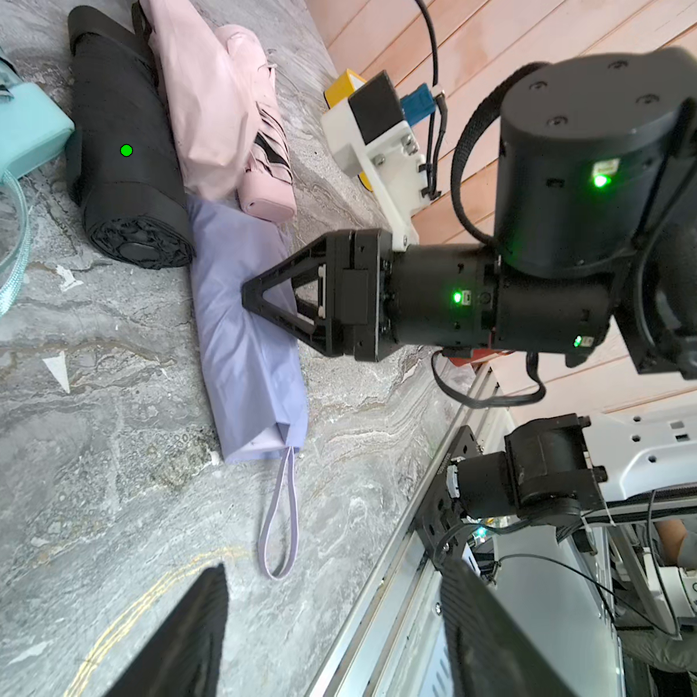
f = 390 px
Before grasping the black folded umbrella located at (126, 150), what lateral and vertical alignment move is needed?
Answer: Left 0.116 m / up 0.086 m.
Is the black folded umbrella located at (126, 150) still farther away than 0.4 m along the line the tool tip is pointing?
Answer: No.
